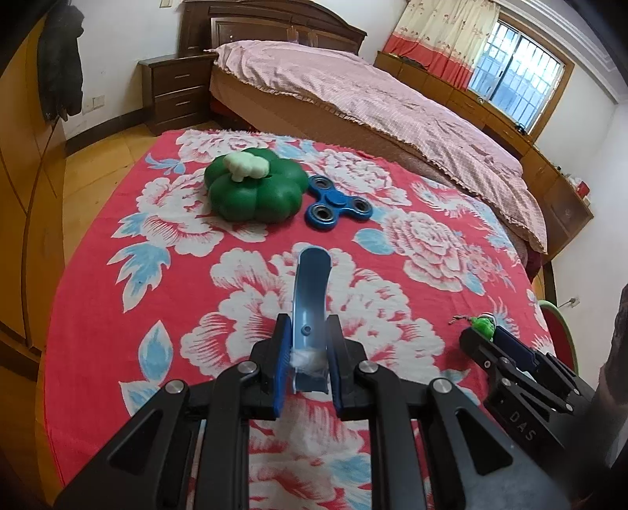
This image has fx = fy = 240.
[request] how far apart the point at (500, 297) and the point at (262, 350)
Use centimeters. Roughly is fine. Answer in a sentence.
[reply] The point at (262, 350) lies at a distance from the point at (500, 297) of about 28 centimeters.
[request] how much further back is the point at (427, 182) compared to the point at (362, 178)
Use centimeters. Roughly is fine. Answer in a sentence.
[reply] The additional distance from the camera to the point at (427, 182), beyond the point at (362, 178), is 5 centimeters.
[request] Estimate how far from the lens the point at (262, 350) is. Use centimeters. Roughly is fine. Answer in a sentence.
[reply] The z-distance from the camera to the point at (262, 350) is 9 centimeters.
